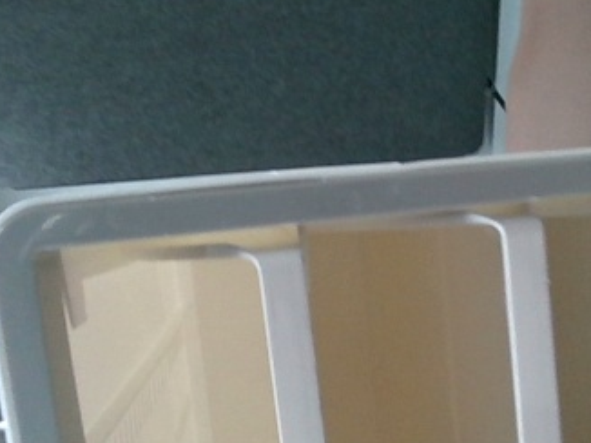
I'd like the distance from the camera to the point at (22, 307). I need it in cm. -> 17.5
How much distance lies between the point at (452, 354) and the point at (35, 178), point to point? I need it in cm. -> 260.5
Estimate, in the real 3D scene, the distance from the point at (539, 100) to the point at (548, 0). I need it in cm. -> 7.6
